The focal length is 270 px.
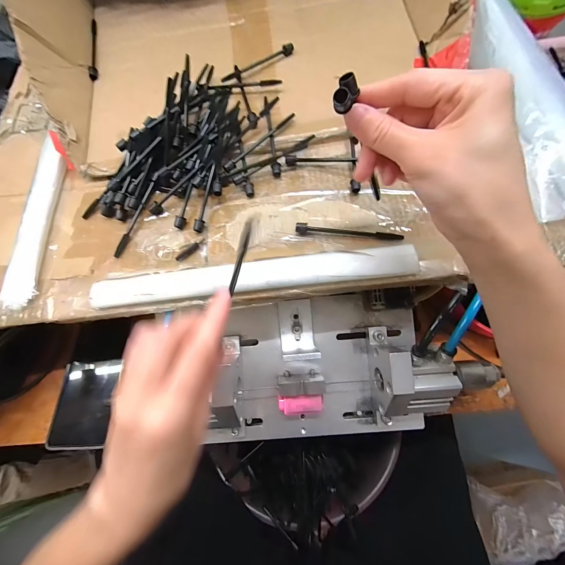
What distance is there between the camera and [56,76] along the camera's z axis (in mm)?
316

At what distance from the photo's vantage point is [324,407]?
31.3 cm

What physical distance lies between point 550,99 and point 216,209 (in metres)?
0.34

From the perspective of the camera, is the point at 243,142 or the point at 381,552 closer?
the point at 243,142

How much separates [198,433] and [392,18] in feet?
1.65

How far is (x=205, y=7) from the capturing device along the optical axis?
0.37m

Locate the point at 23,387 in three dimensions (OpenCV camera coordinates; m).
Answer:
(-0.342, 0.139, 0.356)

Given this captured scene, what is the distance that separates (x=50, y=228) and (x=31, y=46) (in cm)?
20.6

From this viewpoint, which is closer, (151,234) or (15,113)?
(151,234)

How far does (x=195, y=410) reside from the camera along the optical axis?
0.16 m

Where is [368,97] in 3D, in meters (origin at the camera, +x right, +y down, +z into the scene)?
(0.051, -0.111, 0.162)

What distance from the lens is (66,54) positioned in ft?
1.08

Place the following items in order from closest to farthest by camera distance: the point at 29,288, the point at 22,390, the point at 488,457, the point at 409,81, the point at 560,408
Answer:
the point at 409,81 → the point at 560,408 → the point at 29,288 → the point at 22,390 → the point at 488,457

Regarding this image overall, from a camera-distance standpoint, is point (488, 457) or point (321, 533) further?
point (488, 457)

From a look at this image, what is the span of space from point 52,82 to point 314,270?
1.220 ft

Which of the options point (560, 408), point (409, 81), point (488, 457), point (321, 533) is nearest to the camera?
point (409, 81)

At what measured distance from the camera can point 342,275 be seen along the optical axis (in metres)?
0.23

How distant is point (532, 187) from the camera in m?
0.25

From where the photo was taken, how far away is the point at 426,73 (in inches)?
5.71

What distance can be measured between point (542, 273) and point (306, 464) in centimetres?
40.8

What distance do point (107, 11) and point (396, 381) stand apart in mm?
598

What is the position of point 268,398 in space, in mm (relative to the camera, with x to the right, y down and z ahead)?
(-17, 134, 313)

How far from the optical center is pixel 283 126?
0.30m
